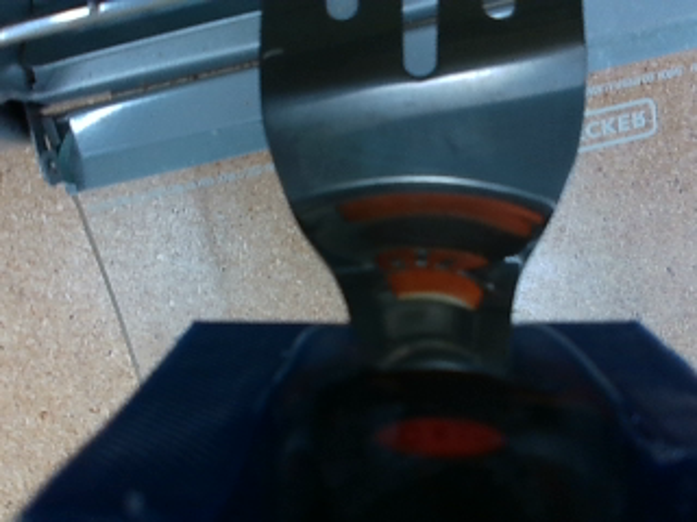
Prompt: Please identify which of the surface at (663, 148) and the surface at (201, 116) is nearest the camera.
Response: the surface at (201, 116)

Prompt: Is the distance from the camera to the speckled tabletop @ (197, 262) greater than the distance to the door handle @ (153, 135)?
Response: yes

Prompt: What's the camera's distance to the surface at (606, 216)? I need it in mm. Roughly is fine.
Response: 262 mm

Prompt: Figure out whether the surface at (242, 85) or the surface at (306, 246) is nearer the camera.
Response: the surface at (242, 85)

